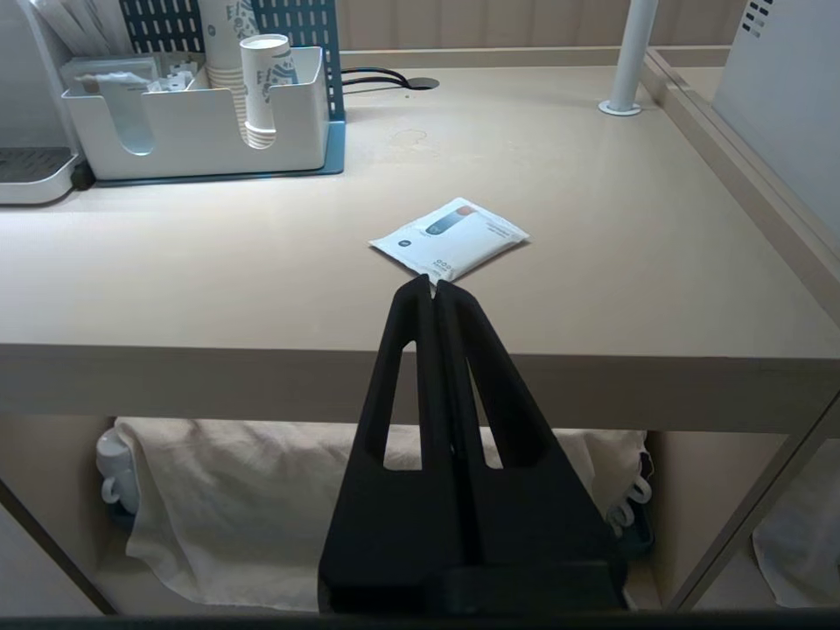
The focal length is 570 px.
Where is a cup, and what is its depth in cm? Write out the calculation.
Pixel: (264, 49)
Opposite edges: (244, 84), (298, 78)
Apparent size = √((298 - 244)² + (84 - 78)²) = 54 px
Real size ≈ 5.8 cm
Distance = focal length × real size / apparent size = 570 × 5.8 / 54 = 61.2 cm
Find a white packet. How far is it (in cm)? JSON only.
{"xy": [447, 241], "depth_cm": 54.8}
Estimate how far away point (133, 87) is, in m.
0.617
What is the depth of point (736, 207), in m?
0.581
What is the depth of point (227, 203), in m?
0.632
